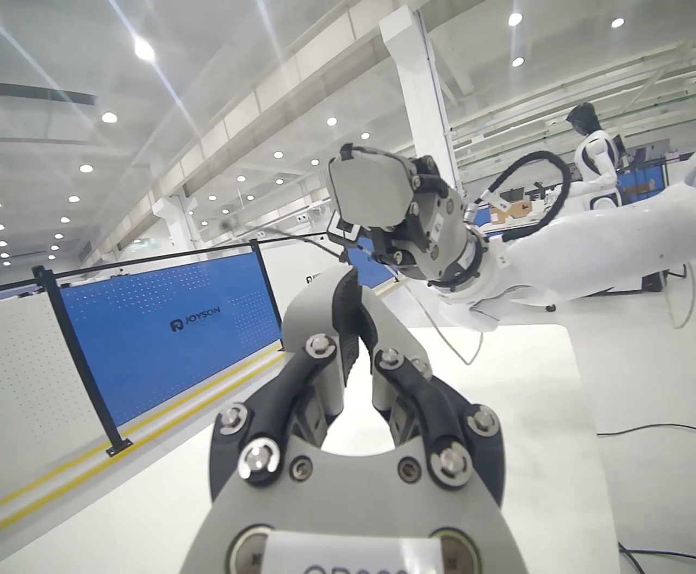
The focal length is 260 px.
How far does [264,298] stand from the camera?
2.490 metres

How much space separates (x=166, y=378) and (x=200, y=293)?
2.146 feet

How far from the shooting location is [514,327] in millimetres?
564

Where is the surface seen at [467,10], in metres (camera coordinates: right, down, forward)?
(1.812, -4.411, 3.774)

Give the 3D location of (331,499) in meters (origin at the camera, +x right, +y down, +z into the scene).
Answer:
(-0.005, 0.045, 0.053)

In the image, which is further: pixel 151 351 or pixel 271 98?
pixel 271 98

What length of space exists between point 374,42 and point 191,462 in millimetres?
6299

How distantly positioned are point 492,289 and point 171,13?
5.282m

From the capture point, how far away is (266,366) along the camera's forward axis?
92.98 inches

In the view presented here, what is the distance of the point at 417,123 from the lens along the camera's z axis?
4.560 metres

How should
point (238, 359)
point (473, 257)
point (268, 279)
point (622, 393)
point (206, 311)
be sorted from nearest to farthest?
point (473, 257) → point (622, 393) → point (206, 311) → point (238, 359) → point (268, 279)

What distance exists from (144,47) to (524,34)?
5676 mm

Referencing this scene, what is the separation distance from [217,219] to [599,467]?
7016 mm

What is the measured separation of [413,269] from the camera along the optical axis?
0.201 metres

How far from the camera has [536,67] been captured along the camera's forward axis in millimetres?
4135

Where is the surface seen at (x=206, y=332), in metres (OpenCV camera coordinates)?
(-1.170, 0.363, 2.043)

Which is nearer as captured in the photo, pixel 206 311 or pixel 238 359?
pixel 206 311

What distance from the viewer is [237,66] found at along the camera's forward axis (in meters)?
4.212

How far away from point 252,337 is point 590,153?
2.985 m

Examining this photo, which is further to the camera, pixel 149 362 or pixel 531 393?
pixel 149 362

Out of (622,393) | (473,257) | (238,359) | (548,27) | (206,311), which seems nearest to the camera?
(473,257)

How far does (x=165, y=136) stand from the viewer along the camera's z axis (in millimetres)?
4382

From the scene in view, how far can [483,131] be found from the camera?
493.0 cm
